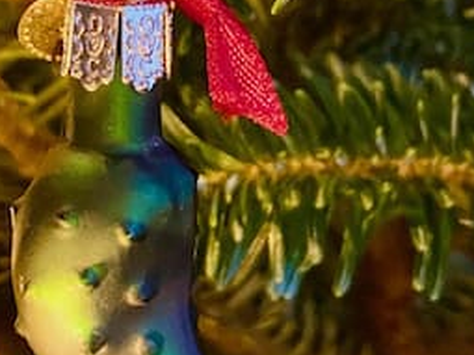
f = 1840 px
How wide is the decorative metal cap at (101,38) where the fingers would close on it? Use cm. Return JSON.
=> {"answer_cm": 1.1}
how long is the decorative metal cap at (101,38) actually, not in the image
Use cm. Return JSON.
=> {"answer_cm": 2.0}
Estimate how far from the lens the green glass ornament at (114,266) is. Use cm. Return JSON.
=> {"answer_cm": 23.9}
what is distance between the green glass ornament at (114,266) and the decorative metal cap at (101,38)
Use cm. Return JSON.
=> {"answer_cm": 3.0}
